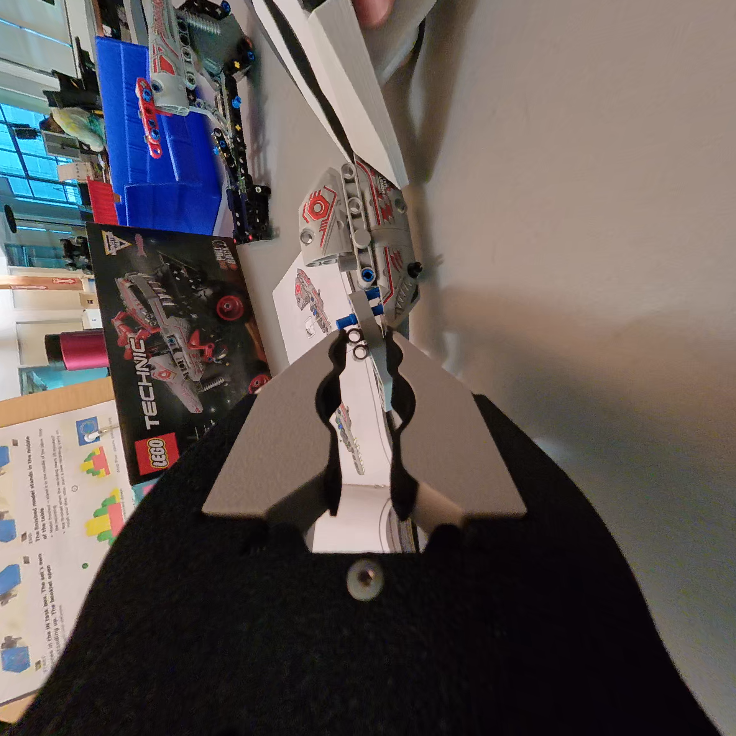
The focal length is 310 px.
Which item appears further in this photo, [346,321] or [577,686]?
[346,321]

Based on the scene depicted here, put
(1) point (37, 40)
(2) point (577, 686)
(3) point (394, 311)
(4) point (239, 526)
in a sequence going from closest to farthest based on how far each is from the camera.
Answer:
1. (2) point (577, 686)
2. (4) point (239, 526)
3. (3) point (394, 311)
4. (1) point (37, 40)

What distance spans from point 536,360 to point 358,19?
143 millimetres

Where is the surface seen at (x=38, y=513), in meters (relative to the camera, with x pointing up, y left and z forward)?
(-0.166, 0.376, 0.353)

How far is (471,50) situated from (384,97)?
0.05 metres

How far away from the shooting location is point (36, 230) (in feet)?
16.25

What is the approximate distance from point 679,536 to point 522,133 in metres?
0.15

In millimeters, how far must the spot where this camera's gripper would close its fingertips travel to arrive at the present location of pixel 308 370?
53

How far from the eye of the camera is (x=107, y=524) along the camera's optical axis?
360 mm

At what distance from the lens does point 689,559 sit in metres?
0.10

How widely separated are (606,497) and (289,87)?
0.33m

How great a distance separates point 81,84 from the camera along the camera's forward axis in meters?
3.38

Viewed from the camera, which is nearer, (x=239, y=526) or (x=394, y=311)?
(x=239, y=526)

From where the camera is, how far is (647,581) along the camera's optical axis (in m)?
0.10

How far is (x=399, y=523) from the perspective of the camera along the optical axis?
183 millimetres

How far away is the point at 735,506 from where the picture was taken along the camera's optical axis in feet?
0.29

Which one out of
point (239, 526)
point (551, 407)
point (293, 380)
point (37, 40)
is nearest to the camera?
point (239, 526)

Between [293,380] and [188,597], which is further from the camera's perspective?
[293,380]

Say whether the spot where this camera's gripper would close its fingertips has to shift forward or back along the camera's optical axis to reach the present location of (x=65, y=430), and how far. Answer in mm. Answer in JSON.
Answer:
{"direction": "forward", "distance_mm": 221}

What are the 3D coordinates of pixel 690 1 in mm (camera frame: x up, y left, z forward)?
(96, -85, 81)

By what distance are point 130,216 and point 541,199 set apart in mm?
452

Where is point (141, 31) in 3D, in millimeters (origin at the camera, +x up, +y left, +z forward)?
(665, 449, 611)

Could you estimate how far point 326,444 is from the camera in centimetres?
7.9

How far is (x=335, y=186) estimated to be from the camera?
0.14 m

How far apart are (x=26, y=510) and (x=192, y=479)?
1.539 feet

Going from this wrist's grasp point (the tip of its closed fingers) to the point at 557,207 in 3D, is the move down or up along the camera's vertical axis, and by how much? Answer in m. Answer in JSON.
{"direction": "up", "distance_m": 0.043}

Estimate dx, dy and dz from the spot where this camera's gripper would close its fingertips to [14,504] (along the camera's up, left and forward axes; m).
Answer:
(-0.170, 0.403, 0.199)
